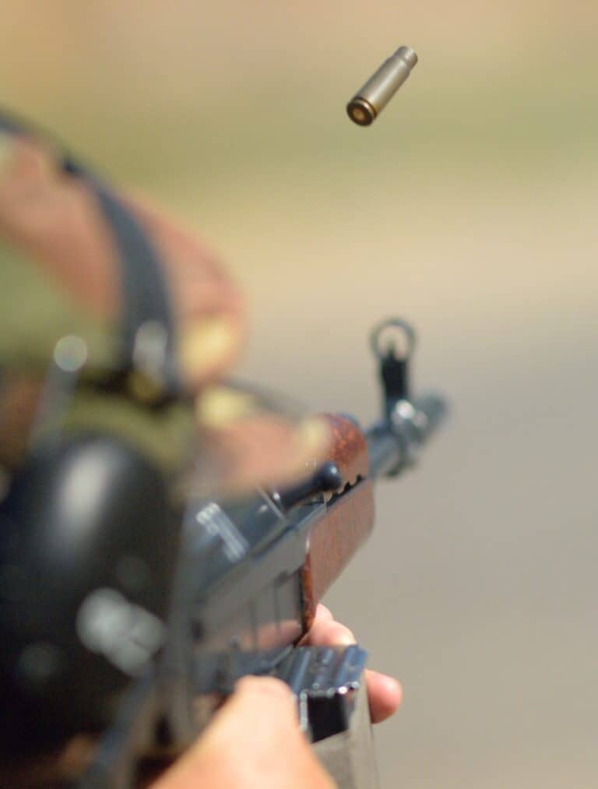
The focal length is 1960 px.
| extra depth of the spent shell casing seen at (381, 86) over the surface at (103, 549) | 0.213m |
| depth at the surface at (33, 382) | 0.490m |
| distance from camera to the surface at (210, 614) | 0.561m |
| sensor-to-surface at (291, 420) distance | 0.538m |
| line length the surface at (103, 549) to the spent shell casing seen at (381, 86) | 0.271m |
